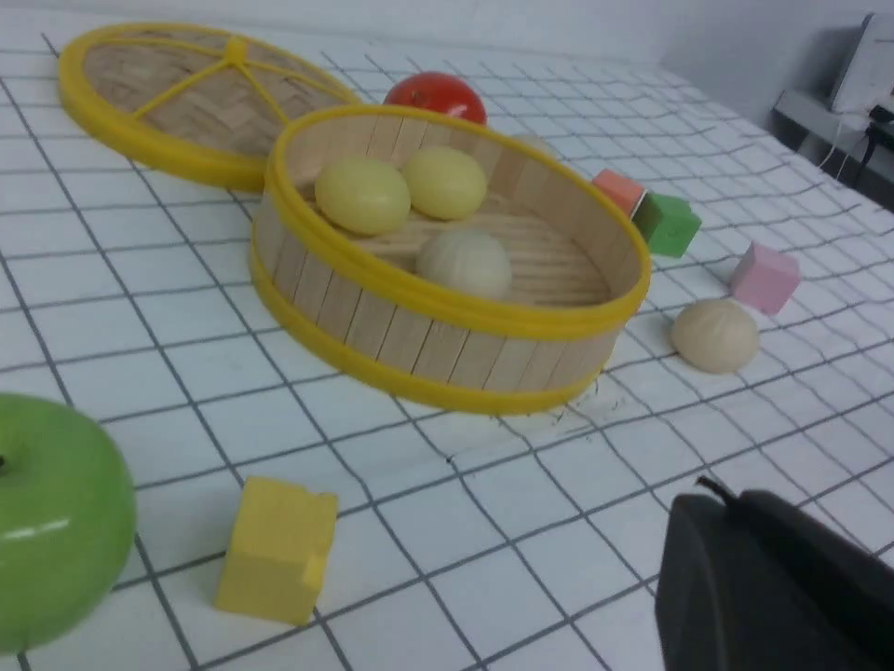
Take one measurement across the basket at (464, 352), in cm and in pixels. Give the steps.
True span ≈ 19.5 cm
Edge pixels: (265, 191), (618, 332)
Span in pixels = √((618 − 265)² + (332 − 191)²) = 380 px
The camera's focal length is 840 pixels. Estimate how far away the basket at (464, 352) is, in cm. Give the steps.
Depth = focal length × true span ÷ span in pixels = 840 × 19.5 ÷ 380 = 43.1 cm
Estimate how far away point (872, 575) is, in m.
0.095
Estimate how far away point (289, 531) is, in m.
0.292
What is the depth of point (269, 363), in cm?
40.9
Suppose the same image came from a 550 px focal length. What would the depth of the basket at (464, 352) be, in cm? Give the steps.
Depth = focal length × true span ÷ span in pixels = 550 × 19.5 ÷ 380 = 28.2 cm
